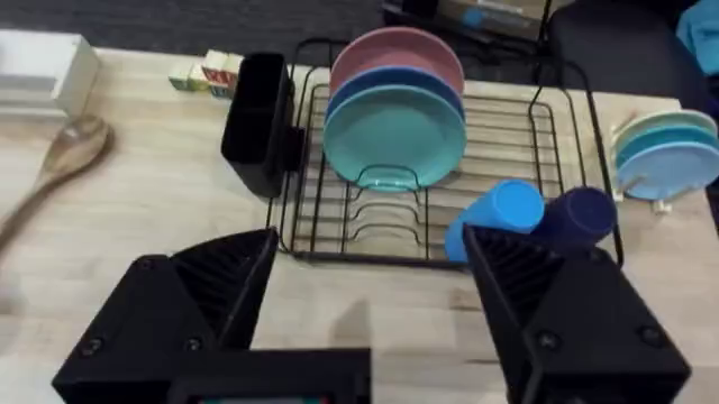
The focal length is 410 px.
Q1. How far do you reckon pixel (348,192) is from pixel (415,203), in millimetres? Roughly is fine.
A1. 94 millimeters

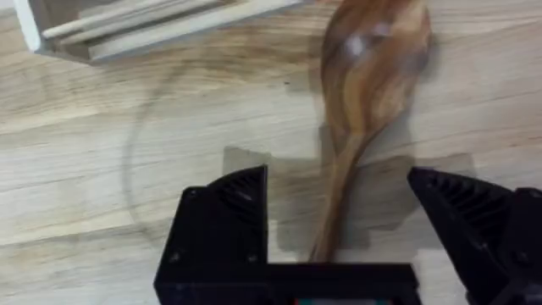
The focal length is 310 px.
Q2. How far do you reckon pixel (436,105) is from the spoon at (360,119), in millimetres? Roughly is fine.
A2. 58 millimeters

